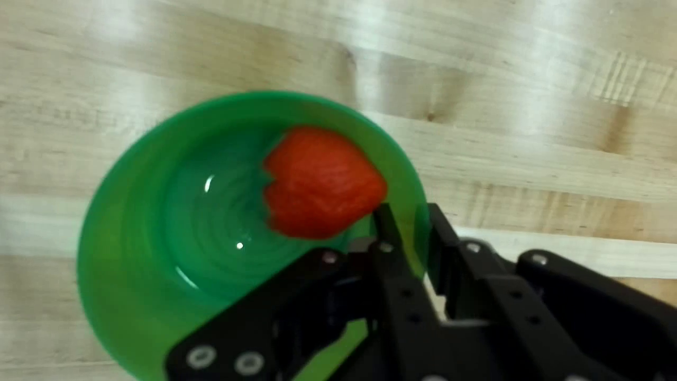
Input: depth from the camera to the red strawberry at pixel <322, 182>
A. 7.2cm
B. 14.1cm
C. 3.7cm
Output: B
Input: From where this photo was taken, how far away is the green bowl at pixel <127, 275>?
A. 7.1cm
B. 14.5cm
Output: B
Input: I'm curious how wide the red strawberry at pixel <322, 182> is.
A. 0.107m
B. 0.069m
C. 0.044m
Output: C
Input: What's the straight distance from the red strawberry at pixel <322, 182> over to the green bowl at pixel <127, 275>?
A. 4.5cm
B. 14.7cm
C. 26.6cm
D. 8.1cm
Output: D
